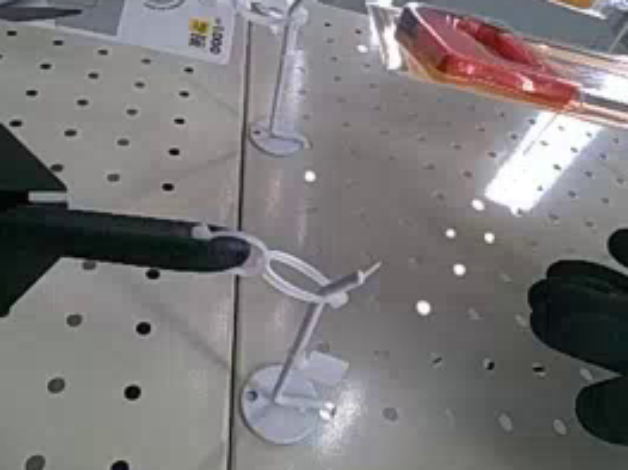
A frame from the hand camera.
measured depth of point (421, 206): 33.2cm.
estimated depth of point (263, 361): 23.0cm.
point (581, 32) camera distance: 183.2cm.
